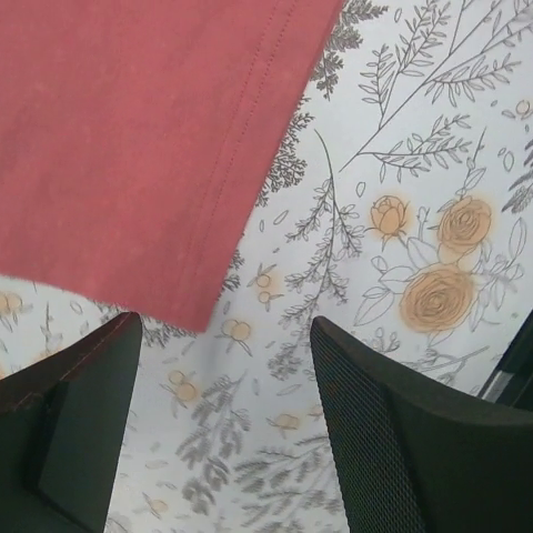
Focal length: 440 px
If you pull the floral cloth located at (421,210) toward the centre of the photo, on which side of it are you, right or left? left
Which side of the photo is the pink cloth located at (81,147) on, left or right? left
